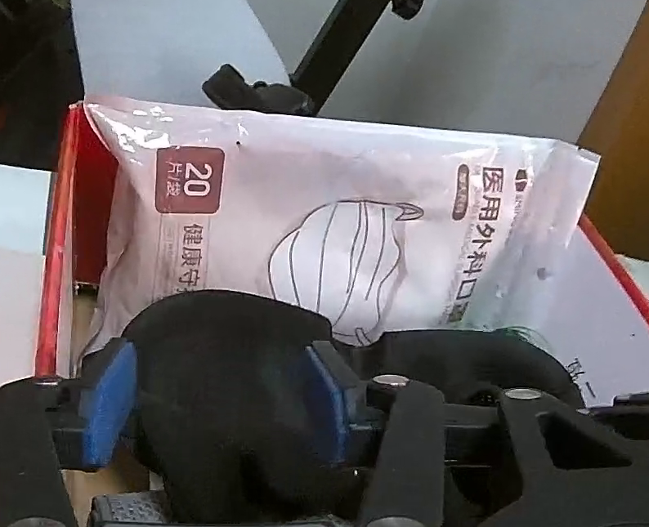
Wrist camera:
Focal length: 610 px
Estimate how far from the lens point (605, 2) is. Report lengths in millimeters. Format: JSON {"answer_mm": 702}
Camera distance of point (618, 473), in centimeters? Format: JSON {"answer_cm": 7.1}
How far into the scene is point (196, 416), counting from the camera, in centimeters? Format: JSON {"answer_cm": 21.9}
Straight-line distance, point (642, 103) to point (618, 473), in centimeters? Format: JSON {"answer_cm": 71.3}
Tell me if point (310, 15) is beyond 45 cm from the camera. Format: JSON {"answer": true}
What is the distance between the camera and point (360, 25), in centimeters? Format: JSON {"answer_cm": 84.1}
